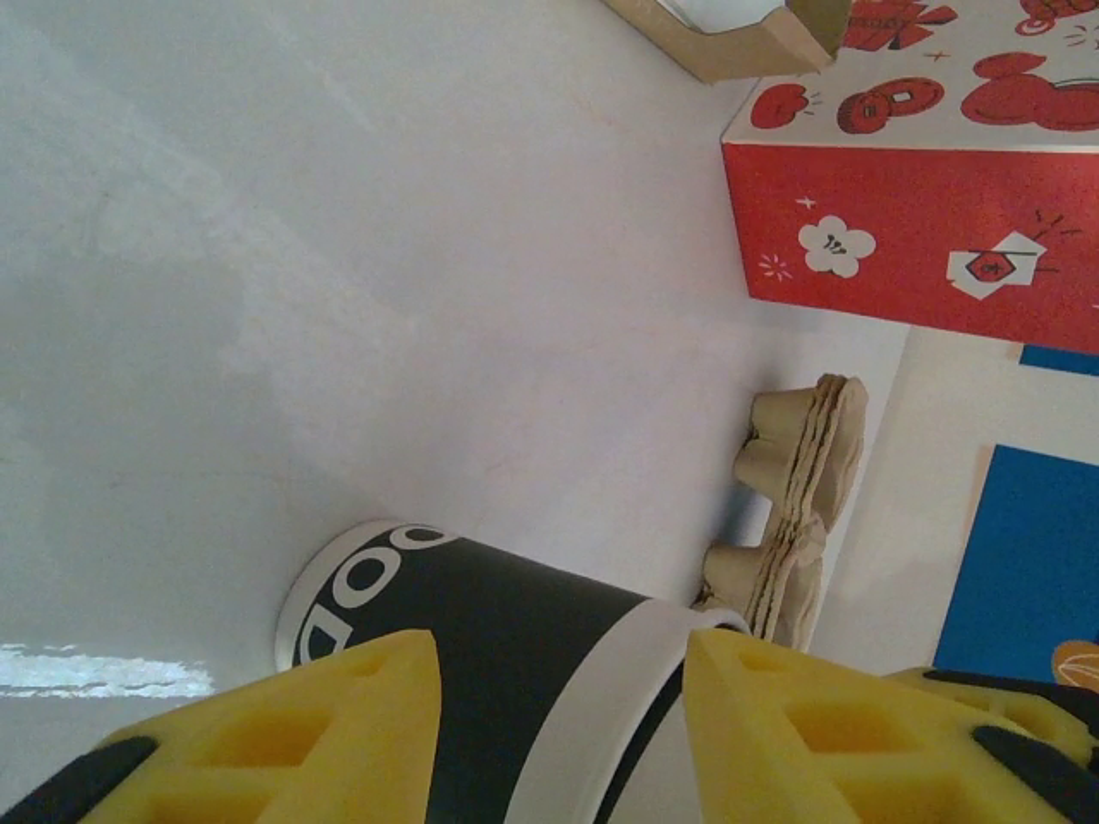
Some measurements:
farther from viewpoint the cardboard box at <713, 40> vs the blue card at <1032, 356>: blue card
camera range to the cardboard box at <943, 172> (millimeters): 285
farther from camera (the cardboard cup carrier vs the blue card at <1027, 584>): blue card
